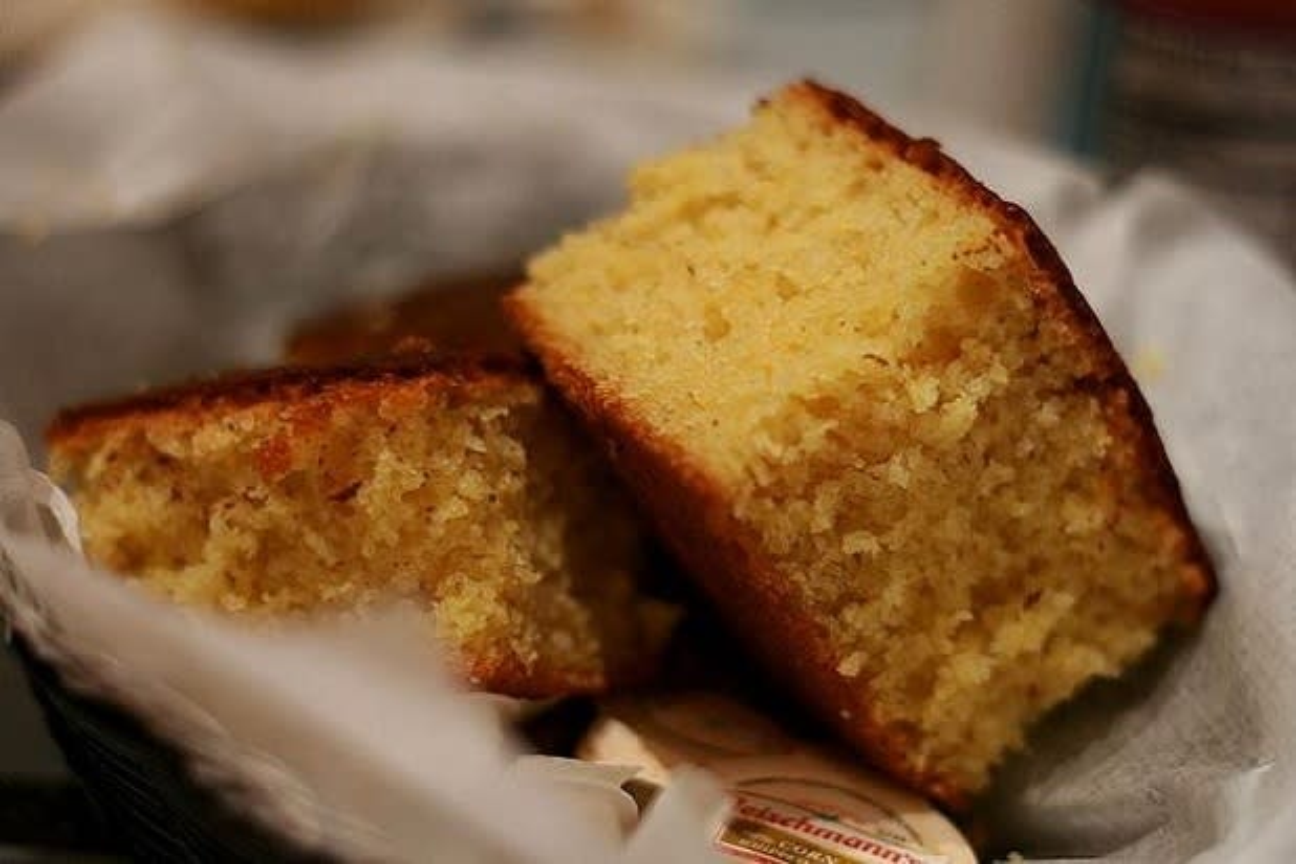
1. What is the depth value of the cornbread slice at [871, 428]?
Approximately 22.5 cm.
2. Checking: how far is the surface at [1292, 491] from the cornbread slice at [871, 428]?
Approximately 5.3 cm.
3. Which sits further from the lens, the surface at [972, 588] or the surface at [351, 659]?
The surface at [972, 588].
4. what is distance of the surface at [961, 321] to the camera
Approximately 22.8 cm.
5. camera to the surface at [1292, 491] distance pls
Approximately 25.2 cm.
6. Find the real distance, not the image one, between the surface at [351, 659] and the surface at [972, 588].
Approximately 6.6 cm.
